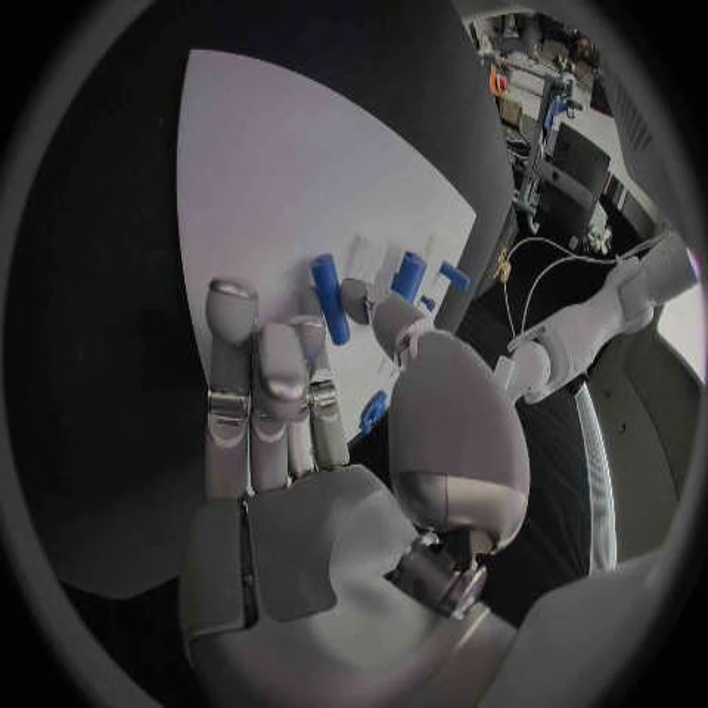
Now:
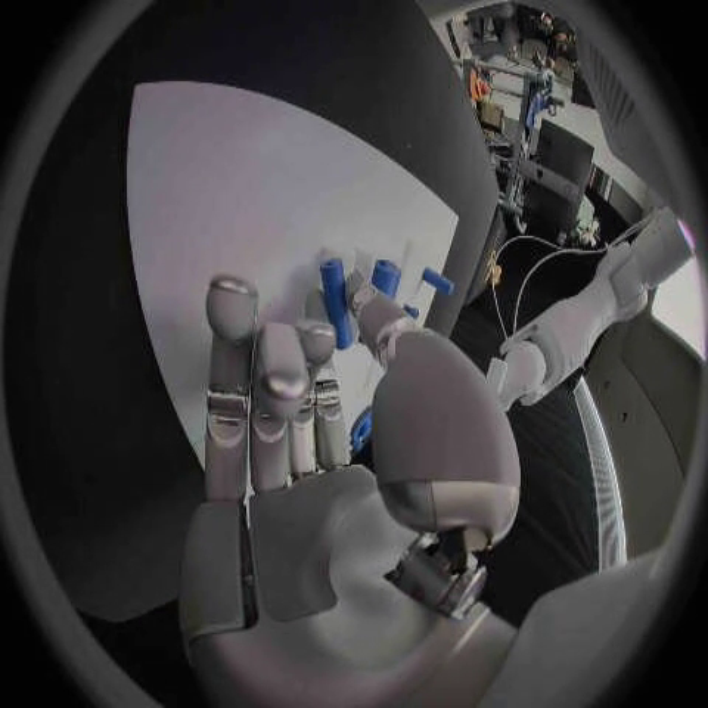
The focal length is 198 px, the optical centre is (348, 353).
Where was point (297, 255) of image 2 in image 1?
[330, 241]
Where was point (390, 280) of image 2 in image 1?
[415, 272]
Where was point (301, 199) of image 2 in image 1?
[337, 186]
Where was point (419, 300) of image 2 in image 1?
[435, 292]
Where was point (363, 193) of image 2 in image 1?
[393, 185]
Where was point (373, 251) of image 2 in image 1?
[401, 243]
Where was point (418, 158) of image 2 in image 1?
[443, 154]
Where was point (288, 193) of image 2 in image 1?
[326, 179]
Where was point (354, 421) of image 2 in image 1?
[367, 407]
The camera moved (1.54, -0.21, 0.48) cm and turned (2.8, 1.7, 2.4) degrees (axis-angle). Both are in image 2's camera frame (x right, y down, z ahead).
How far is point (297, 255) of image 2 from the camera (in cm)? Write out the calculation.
Same point in image 1: (330, 241)
Lens distortion: too large to triangulate
Depth ≈ 12.1 cm
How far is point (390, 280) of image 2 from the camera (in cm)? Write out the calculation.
Same point in image 1: (415, 272)
Lens distortion: too large to triangulate
Depth ≈ 15.2 cm
